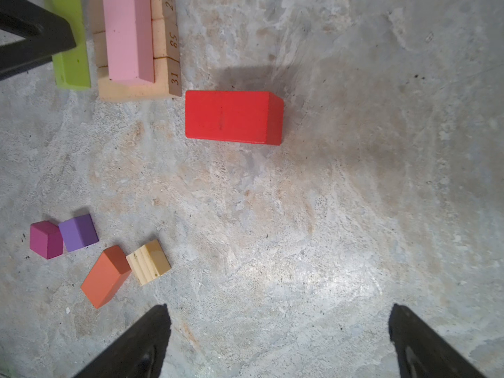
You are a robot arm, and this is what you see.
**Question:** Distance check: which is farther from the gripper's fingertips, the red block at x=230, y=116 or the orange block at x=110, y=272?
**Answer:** orange block

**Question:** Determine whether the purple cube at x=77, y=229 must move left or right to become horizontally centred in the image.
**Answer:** right

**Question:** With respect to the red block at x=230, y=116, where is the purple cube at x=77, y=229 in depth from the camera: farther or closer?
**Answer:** farther

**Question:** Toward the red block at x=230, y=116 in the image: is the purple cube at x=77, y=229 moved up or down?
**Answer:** up

